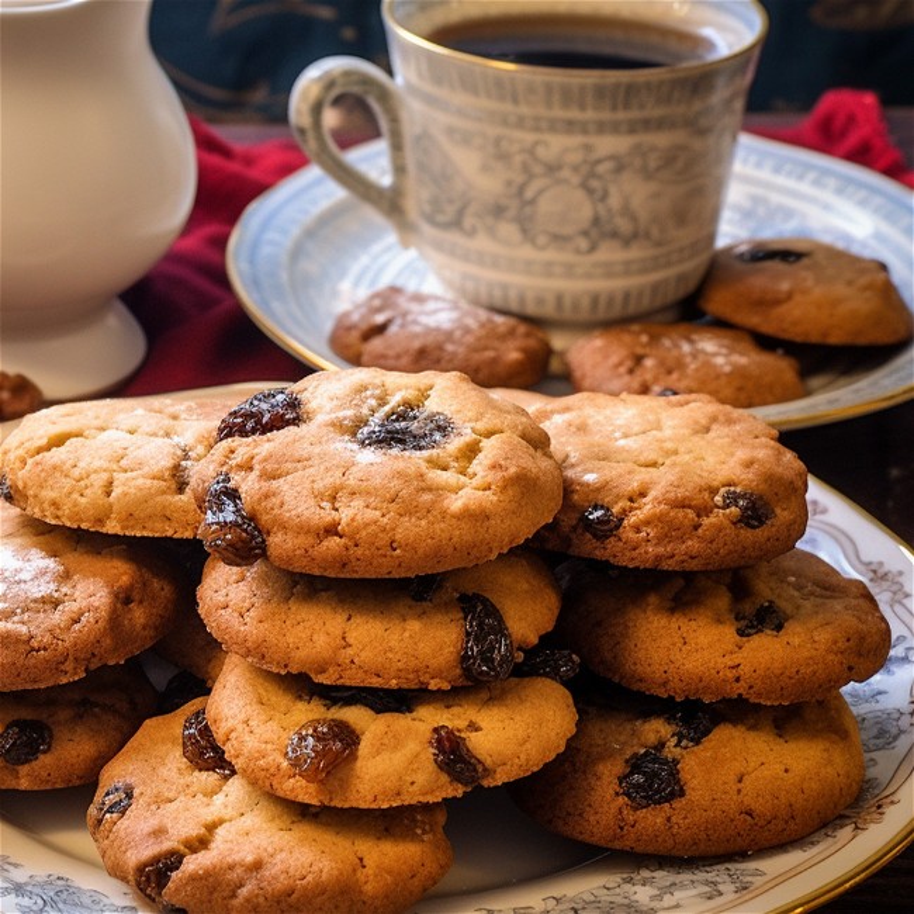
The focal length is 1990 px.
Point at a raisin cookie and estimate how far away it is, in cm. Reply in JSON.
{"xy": [374, 475], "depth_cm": 36.5}
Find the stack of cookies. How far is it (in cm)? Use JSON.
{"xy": [698, 634], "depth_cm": 38.0}
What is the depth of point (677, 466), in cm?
38.8
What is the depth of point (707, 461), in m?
0.389
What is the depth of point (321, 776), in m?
0.360
